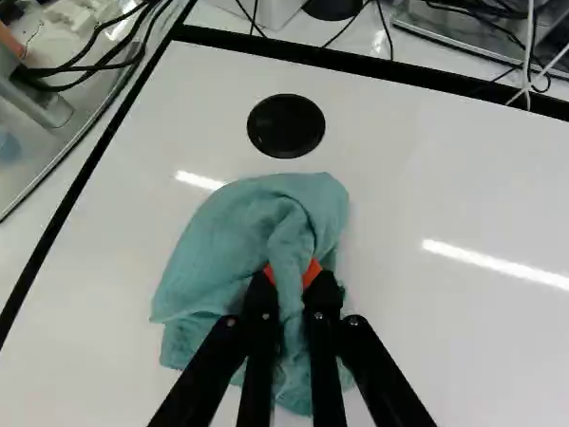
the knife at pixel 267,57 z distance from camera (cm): no knife visible
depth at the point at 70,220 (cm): 23.2
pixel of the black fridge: not in the image
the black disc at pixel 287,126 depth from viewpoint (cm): 26.5
